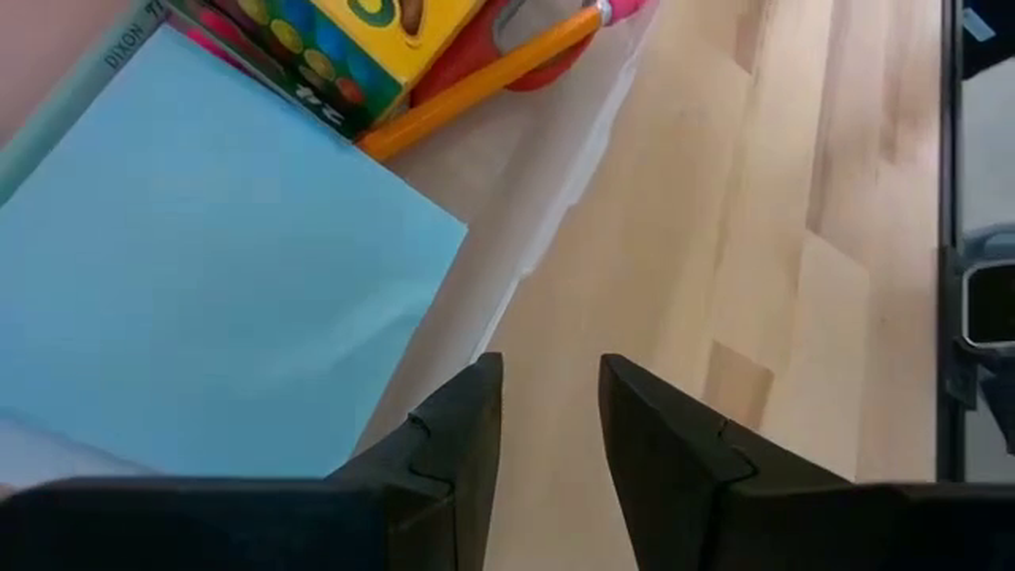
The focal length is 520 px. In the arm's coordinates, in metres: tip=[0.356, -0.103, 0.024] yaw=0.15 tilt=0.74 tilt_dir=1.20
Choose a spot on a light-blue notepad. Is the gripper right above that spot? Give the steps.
Light-blue notepad: pixel (227, 259)
Going straight down, the gripper lands at: (492, 393)
Gap right in the image: about -0.068 m
Gap up in the image: about 0.025 m
Image right, in the arm's axes = (cos(yaw), sin(yaw)) = (cos(0.15), sin(0.15)) = (0.989, 0.149)
Image up, in the arm's axes = (-sin(yaw), cos(yaw)) = (-0.149, 0.989)
Move = gap right * image right + gap up * image up = -0.068 * (0.989, 0.149) + 0.025 * (-0.149, 0.989) = (-0.071, 0.015) m
New position = tip + move = (0.356, -0.103) + (-0.071, 0.015) = (0.285, -0.088) m
Distance to move = sqrt((-0.071)^2 + 0.015^2) = 0.073 m
Lined up (within 0.02 m)? 0.073 >= 0.02, so no
